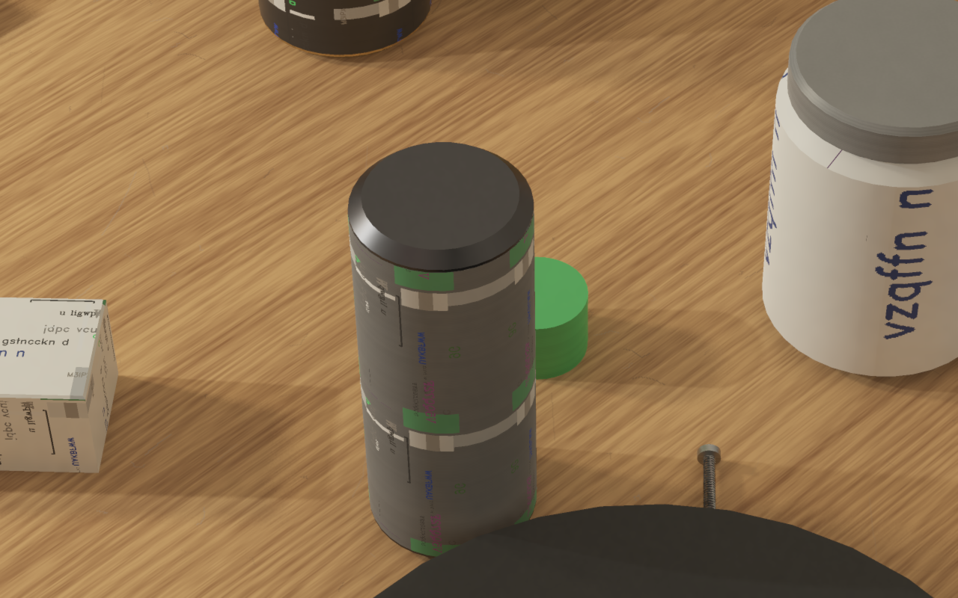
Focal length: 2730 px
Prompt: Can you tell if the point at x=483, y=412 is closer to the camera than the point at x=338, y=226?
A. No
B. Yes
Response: B

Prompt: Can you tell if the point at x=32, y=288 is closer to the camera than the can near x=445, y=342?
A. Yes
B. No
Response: B

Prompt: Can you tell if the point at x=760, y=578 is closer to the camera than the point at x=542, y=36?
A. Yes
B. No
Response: A

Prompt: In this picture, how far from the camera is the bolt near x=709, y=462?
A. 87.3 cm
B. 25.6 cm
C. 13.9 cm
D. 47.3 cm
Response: A

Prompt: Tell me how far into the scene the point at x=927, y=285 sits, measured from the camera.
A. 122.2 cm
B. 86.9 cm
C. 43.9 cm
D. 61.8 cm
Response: B

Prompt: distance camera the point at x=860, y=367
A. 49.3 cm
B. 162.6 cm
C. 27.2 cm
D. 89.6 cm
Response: D

